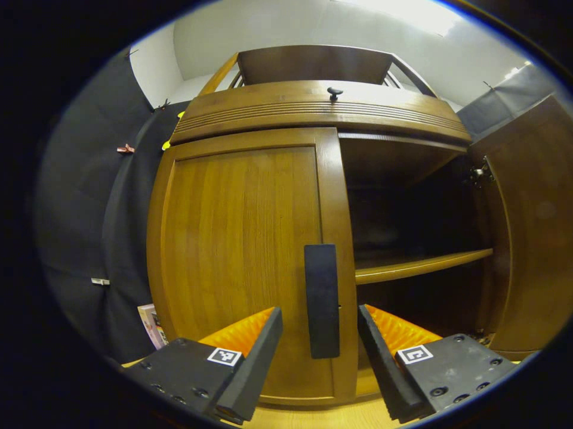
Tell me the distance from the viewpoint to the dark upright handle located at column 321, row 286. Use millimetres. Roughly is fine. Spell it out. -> one hundred seventy-four millimetres
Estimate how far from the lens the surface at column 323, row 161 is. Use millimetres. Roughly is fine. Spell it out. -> two hundred thirty millimetres
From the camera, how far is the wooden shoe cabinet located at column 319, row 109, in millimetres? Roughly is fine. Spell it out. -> two hundred fifty-two millimetres
